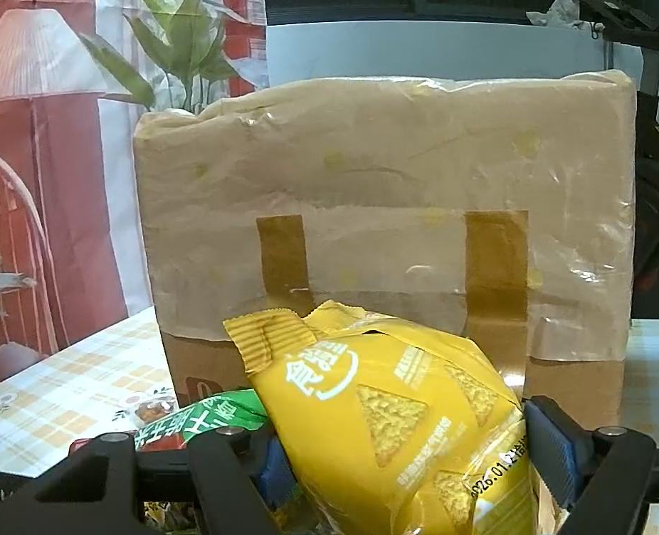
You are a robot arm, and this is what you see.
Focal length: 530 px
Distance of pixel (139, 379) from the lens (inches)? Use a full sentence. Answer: The distance from the camera to pixel (139, 379) is 19.3in.
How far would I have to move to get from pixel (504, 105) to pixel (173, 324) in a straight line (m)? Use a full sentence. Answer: Between pixel (504, 105) and pixel (173, 324), the distance is 0.245m.
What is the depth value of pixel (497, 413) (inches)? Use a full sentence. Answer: Relative to the camera, pixel (497, 413) sits at a depth of 4.4in.
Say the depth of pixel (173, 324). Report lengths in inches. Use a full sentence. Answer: In this image, the depth of pixel (173, 324) is roughly 13.4in.
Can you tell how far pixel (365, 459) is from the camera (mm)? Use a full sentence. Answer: From the viewpoint of this photo, pixel (365, 459) is 106mm away.
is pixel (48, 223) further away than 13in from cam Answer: yes
